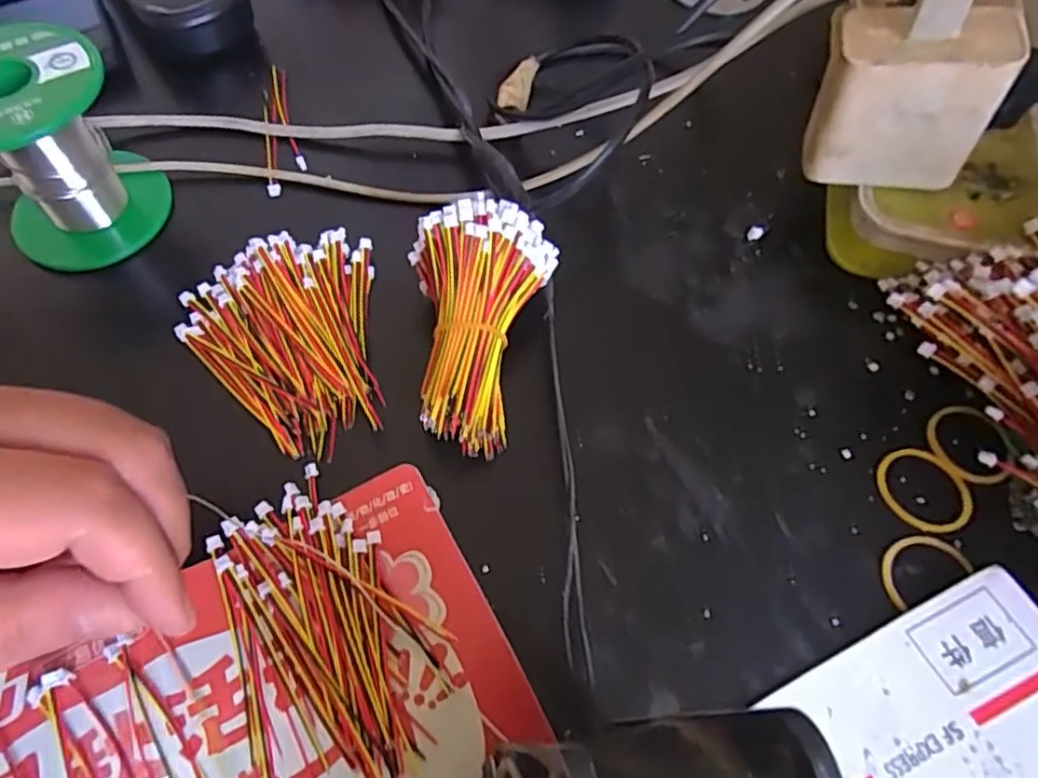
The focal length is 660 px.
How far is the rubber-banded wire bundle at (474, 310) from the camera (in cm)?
24.4
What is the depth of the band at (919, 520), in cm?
23.3
